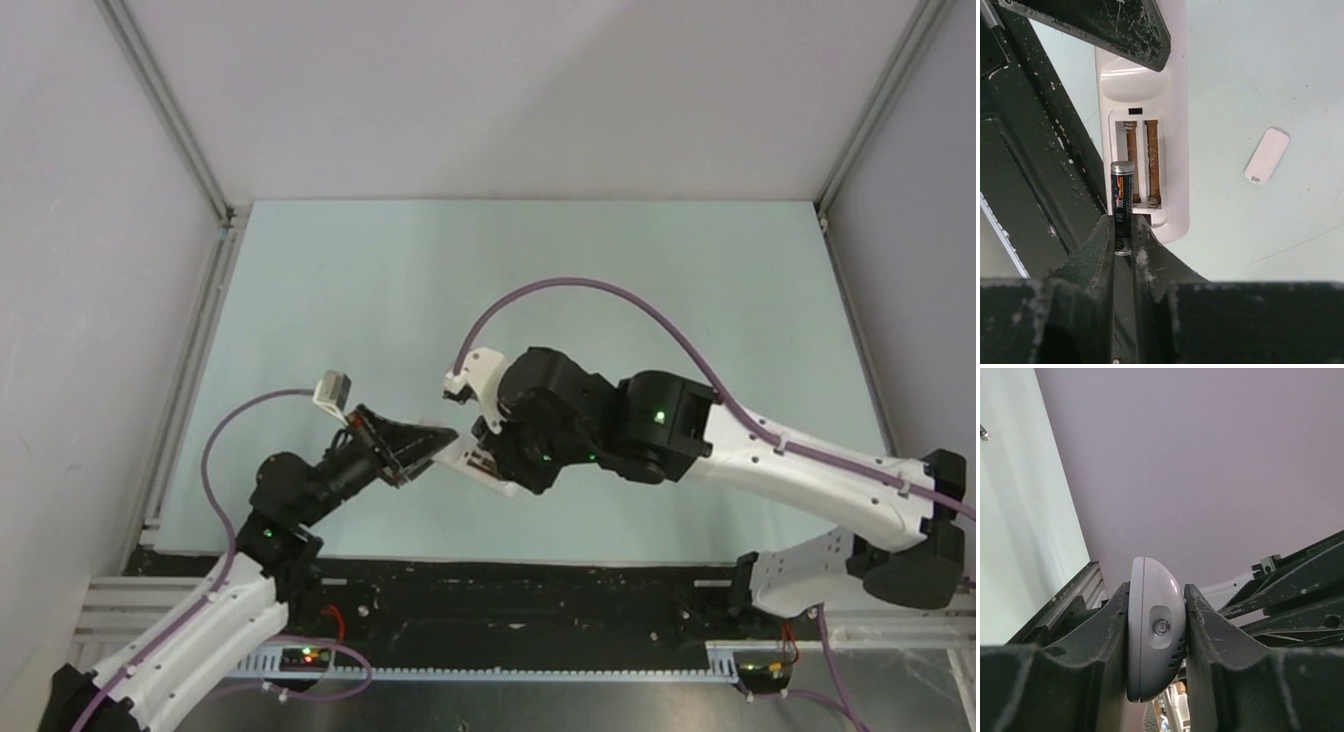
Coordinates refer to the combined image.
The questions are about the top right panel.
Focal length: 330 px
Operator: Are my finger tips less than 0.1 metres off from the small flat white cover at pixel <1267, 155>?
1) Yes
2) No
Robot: 2)
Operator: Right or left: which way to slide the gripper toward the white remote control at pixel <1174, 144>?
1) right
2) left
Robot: 1)
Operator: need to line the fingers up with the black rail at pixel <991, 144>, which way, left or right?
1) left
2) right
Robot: 1)
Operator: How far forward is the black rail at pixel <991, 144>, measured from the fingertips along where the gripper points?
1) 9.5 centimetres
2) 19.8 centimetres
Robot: 2)
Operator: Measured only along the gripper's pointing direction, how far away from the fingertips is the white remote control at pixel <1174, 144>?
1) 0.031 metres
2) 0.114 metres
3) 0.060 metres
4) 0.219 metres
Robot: 1)
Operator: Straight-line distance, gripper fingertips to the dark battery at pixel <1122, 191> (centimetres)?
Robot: 2.2 centimetres
